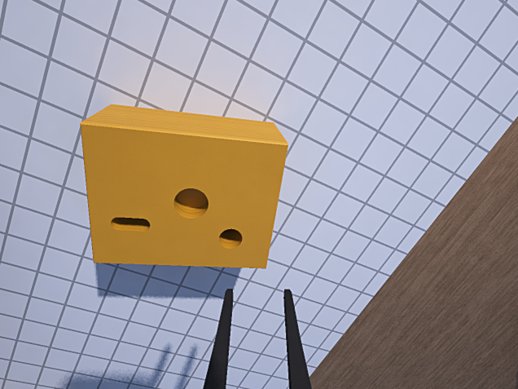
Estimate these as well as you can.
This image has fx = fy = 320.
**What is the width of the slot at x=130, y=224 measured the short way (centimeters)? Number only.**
0.7

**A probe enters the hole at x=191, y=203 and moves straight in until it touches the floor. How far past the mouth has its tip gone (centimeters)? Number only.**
1.1

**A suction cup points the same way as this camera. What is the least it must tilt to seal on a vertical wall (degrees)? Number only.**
63

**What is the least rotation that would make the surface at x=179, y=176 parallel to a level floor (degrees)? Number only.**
0

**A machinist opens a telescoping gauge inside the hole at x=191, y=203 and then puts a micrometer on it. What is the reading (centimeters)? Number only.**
1.6

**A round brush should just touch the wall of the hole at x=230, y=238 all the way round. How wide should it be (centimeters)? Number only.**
1.2

